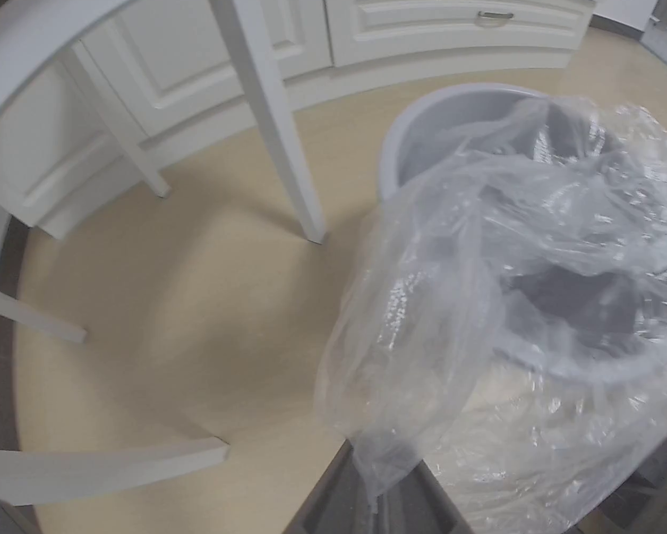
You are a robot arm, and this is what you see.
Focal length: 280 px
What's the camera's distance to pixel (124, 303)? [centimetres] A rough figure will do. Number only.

44

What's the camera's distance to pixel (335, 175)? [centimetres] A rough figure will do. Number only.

48

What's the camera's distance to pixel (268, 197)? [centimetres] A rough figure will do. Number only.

48

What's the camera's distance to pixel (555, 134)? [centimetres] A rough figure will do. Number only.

16

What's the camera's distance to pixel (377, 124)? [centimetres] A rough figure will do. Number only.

53

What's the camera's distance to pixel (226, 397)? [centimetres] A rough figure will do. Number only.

34

